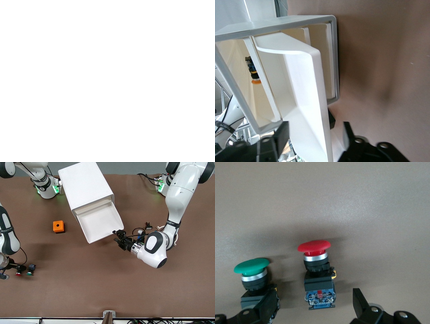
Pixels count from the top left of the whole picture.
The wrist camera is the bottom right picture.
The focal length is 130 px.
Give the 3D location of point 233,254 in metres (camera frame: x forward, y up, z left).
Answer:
(0.176, -0.015, 0.123)

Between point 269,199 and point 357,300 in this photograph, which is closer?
point 357,300

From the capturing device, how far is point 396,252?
0.562 ft

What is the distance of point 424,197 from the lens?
0.161 m

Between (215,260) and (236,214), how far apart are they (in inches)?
2.86

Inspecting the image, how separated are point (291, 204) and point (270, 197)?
0.094ft

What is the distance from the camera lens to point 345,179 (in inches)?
6.30

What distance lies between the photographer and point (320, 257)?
5.96 inches

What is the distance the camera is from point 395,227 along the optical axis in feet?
0.548

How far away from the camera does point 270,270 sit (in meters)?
0.179

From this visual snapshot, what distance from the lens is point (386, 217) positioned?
0.165 metres

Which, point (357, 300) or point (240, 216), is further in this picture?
point (240, 216)

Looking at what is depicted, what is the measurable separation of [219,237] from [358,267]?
19.2 cm

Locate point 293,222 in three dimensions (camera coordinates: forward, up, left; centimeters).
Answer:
(16.9, 2.7, 3.9)

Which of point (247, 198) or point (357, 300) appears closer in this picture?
point (357, 300)

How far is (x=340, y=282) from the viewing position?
17.9 cm

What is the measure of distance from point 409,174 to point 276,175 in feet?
0.537

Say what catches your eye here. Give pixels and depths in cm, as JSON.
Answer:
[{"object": "green button", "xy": [251, 267], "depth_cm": 15.2}]
